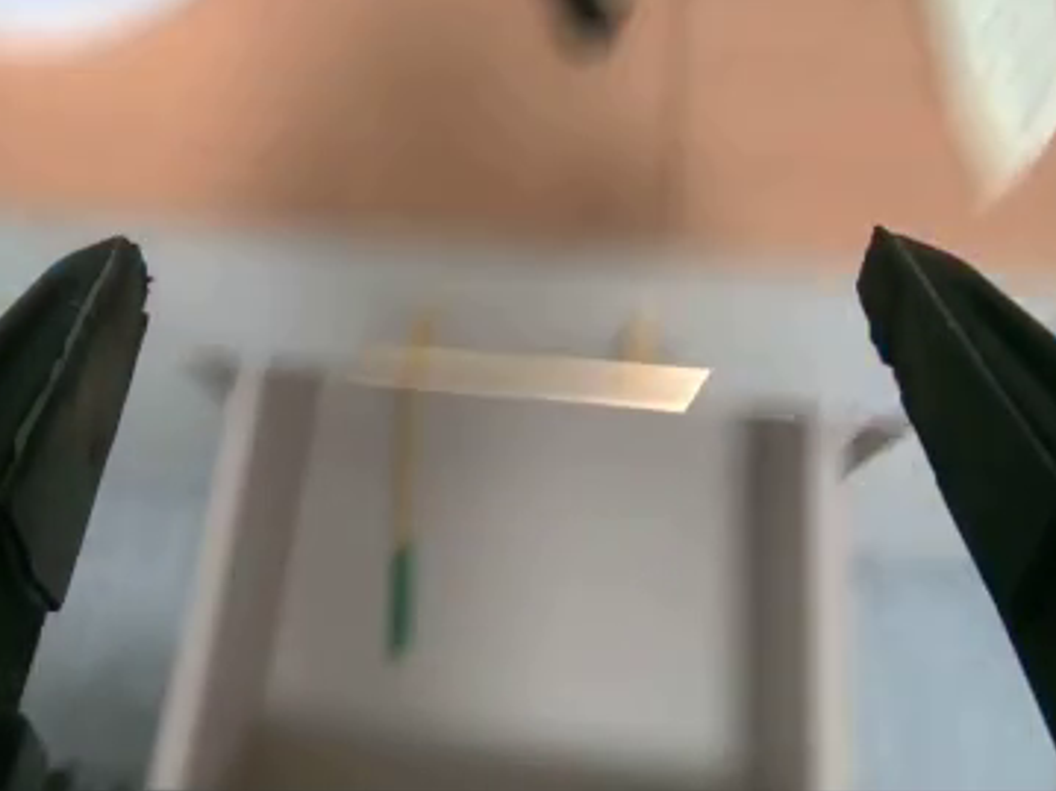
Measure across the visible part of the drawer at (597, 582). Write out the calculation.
Actual size ≈ 33.9 cm
Opposite edges: (197, 578), (842, 586)
Apparent size = √((842 − 197)² + (586 − 578)²) = 645 px
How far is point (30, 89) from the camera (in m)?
0.340
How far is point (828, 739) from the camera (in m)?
0.470
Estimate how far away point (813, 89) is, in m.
0.316
